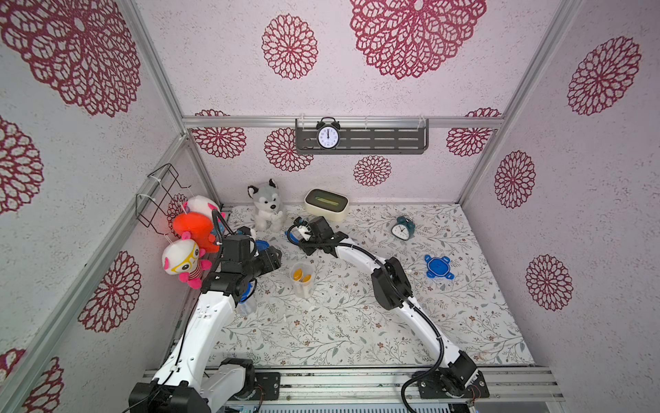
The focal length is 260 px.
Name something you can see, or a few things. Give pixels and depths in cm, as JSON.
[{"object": "green teal alarm clock", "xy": [404, 228], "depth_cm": 106.8}, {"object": "white plush with glasses", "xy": [183, 256], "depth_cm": 82.1}, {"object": "orange red plush toy", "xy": [188, 225], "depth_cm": 89.8}, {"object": "grey husky plush toy", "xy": [270, 214], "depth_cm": 105.8}]
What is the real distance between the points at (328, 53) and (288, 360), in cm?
96.7
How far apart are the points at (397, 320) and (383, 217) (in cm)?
48.1
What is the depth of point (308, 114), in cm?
94.0
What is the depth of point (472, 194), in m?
1.20
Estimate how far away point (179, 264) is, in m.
0.81
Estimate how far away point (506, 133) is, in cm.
96.5
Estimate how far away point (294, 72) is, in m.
0.83
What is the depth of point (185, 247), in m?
0.83
